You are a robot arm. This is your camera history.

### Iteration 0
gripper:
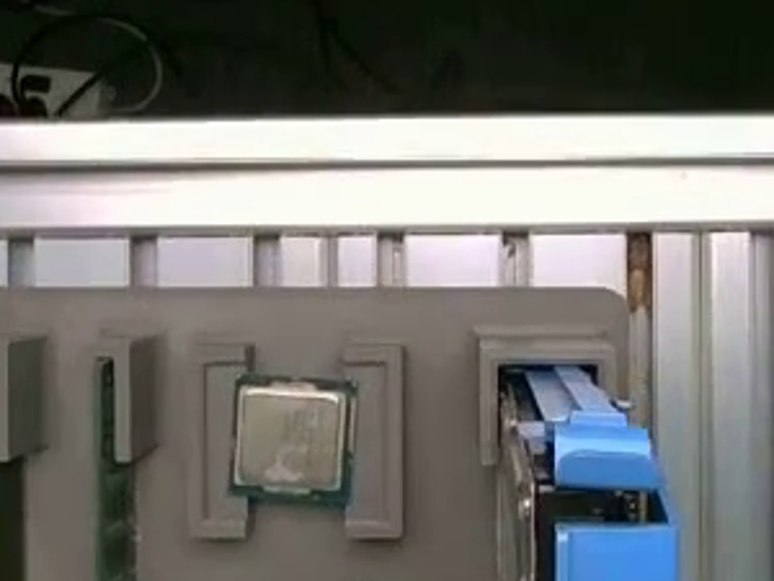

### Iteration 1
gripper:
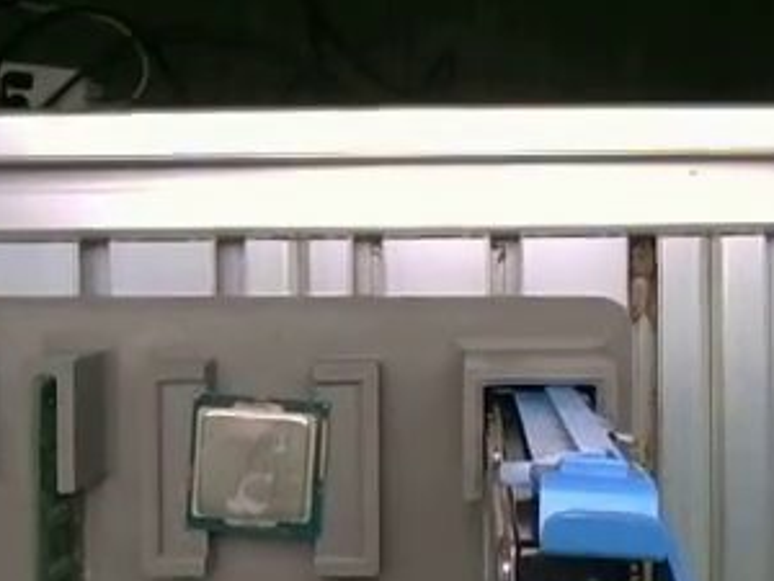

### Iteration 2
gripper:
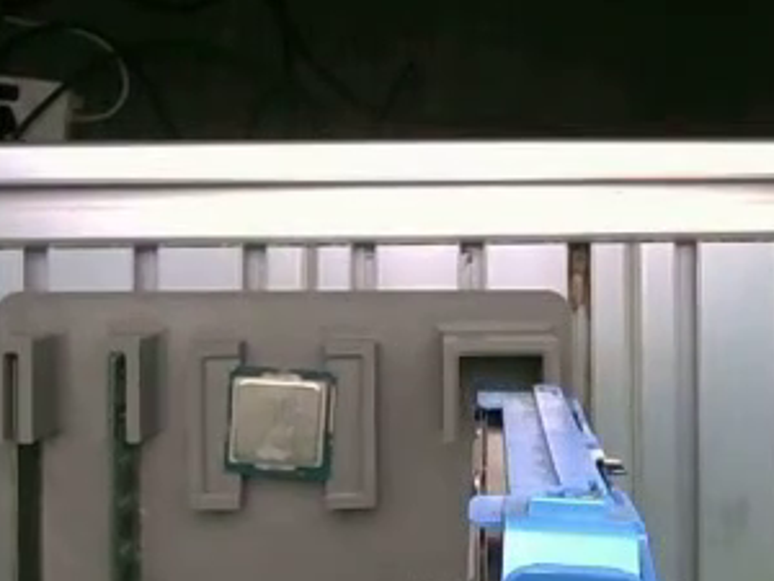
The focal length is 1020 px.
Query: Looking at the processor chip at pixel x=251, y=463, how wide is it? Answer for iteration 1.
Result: 3.5 cm
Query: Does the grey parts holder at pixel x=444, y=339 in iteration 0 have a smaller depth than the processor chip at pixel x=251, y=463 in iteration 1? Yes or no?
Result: no
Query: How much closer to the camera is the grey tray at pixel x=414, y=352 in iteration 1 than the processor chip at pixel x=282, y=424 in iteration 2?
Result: 6.3 cm
